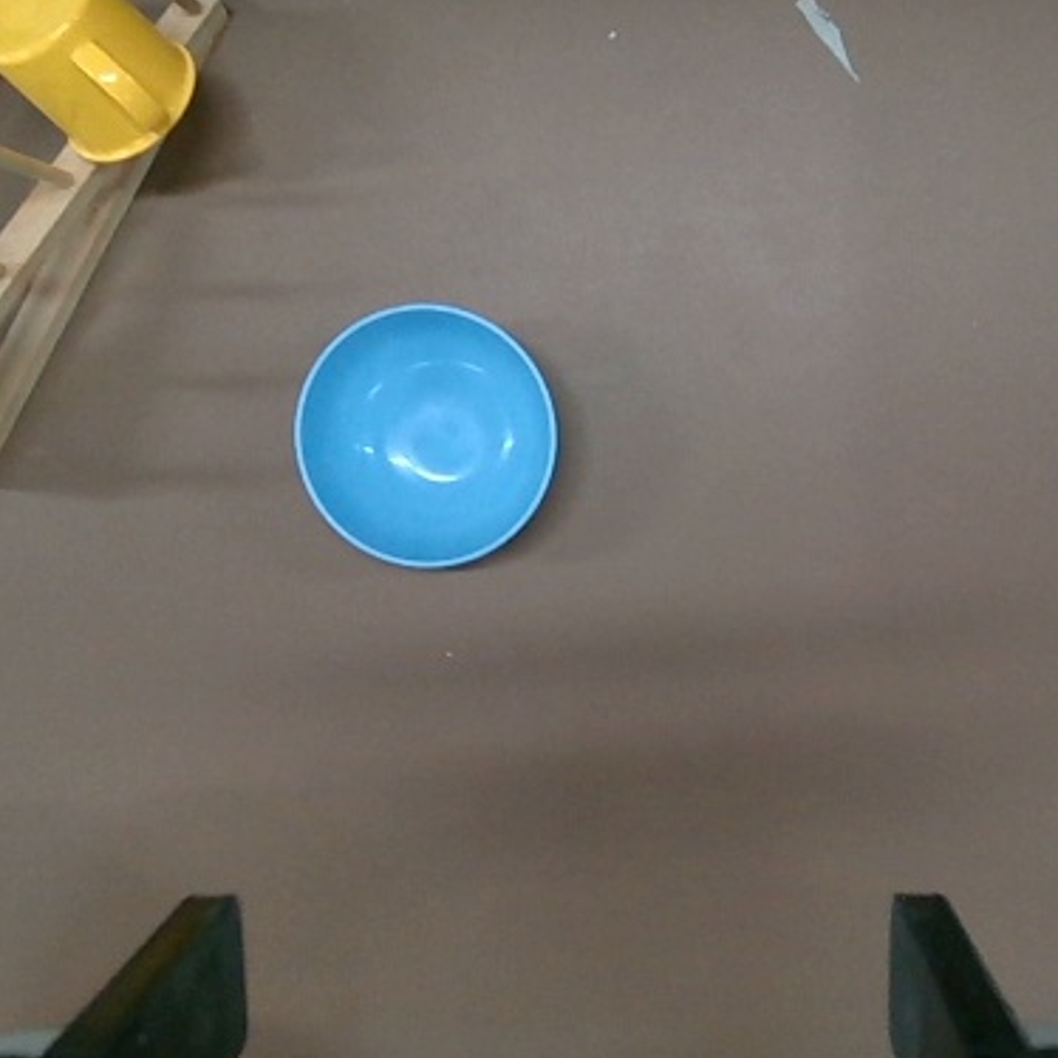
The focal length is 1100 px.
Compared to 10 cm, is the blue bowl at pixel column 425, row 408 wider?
yes
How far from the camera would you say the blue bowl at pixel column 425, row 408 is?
598 mm
